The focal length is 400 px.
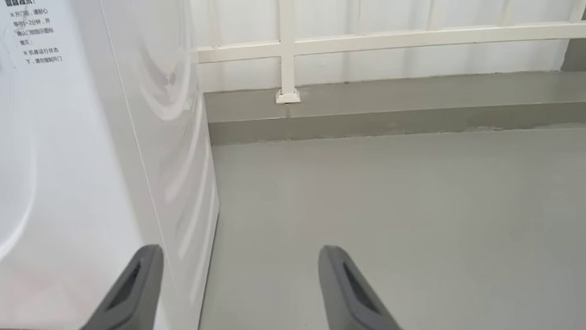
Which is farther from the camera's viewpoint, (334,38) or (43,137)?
(334,38)

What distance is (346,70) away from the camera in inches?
57.48

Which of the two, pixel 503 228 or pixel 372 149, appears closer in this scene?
pixel 503 228

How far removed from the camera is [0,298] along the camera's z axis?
415 mm

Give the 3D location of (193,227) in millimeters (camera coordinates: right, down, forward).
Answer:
(-164, 100, 624)

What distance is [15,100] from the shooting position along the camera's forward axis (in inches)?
12.69

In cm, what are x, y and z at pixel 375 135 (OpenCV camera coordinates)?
(23.5, -8.2, 124.8)

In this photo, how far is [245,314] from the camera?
0.656m

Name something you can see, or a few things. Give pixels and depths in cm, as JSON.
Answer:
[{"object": "white railing", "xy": [436, 32], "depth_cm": 130.0}]

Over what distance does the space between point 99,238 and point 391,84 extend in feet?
3.968

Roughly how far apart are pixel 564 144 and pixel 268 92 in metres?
0.847

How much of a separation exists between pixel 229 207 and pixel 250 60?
0.608 metres

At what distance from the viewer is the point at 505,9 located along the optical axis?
124.7 centimetres

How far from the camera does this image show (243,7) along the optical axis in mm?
1269

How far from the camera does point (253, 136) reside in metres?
1.227

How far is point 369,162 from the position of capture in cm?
111.2

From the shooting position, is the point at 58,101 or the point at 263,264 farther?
the point at 263,264

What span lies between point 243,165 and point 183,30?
1.687 feet
